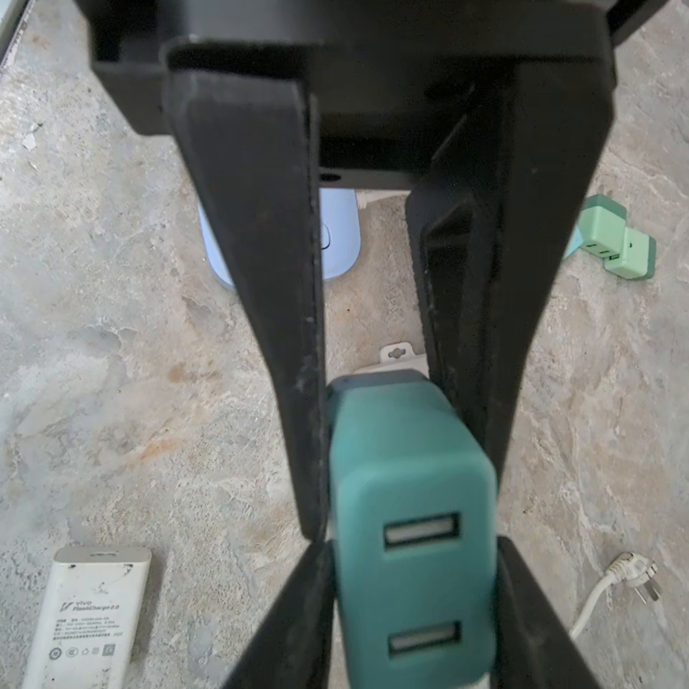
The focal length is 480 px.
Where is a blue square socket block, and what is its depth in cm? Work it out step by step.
Location: (411, 473)
Opposite edges: (335, 530), (495, 529)
Size in the image = sqrt((495 - 335)^2 + (530 - 529)^2) = 160 px
Physical size: about 2.6 cm
Depth = focal length * physical size / size in the image = 480 * 2.6 / 160 = 7.8 cm
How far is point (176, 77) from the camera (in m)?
0.067
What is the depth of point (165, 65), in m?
0.068
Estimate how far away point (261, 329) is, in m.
0.076
